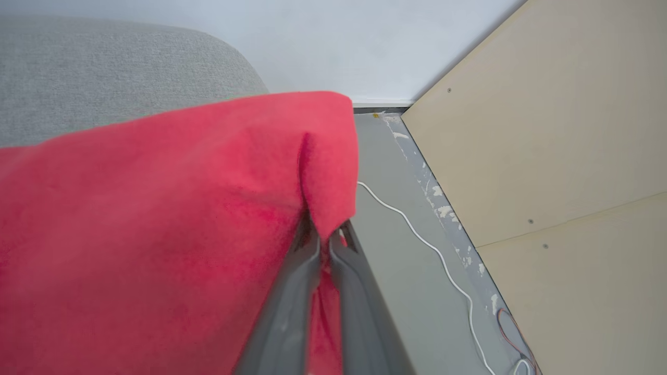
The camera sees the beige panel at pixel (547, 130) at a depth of 60.6 cm.
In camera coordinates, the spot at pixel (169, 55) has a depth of 26.8 cm.
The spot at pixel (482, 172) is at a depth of 74.6 cm.
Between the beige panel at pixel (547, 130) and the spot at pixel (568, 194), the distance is 16.1 cm.
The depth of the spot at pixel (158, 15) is 36.6 cm.
